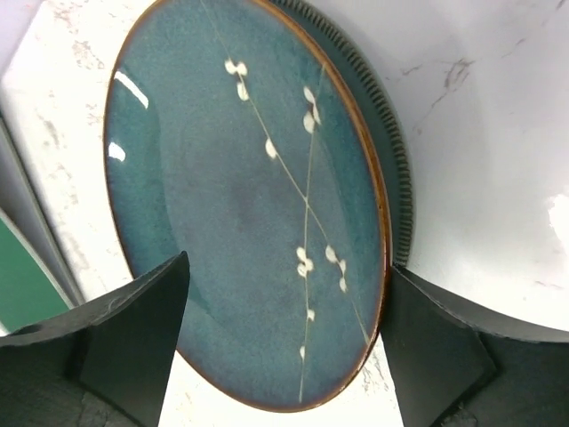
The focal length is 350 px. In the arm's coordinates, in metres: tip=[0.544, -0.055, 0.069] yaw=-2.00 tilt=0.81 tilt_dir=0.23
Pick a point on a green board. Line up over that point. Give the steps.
Green board: pixel (32, 298)
Spot straight below the gripper: (311, 242)
Offset right in the picture ≈ -0.403 m
Offset up in the picture ≈ -0.152 m
Picture right, in the arm's axes = (cos(yaw), sin(yaw)) = (cos(-2.00), sin(-2.00)) = (-0.416, -0.909)
Picture up, in the arm's axes = (-sin(yaw), cos(yaw)) = (0.909, -0.416)
Move = offset right × picture right + offset up × picture up = -0.403 × (-0.416, -0.909) + (-0.152) × (0.909, -0.416) = (0.029, 0.430) m
New position = tip + move = (0.544, -0.055) + (0.029, 0.430) = (0.573, 0.375) m
Length of the move = √(0.029² + 0.430²) = 0.431 m
Lined up before the move (within 0.02 m)? 0.431 ≥ 0.02, so no
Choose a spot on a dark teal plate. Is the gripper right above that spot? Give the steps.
Dark teal plate: pixel (242, 160)
Spot straight below the gripper: (311, 242)
Offset right in the picture ≈ -0.045 m
Offset up in the picture ≈ 0.039 m
Picture right, in the arm's axes = (cos(yaw), sin(yaw)) = (cos(-2.00), sin(-2.00)) = (-0.416, -0.909)
Picture up, in the arm's axes = (-sin(yaw), cos(yaw)) = (0.909, -0.416)
Move = offset right × picture right + offset up × picture up = -0.045 × (-0.416, -0.909) + 0.039 × (0.909, -0.416) = (0.054, 0.025) m
New position = tip + move = (0.544, -0.055) + (0.054, 0.025) = (0.598, -0.030) m
Length of the move = √(0.054² + 0.025²) = 0.060 m
Lined up (within 0.02 m)? 0.060 ≥ 0.02, so no
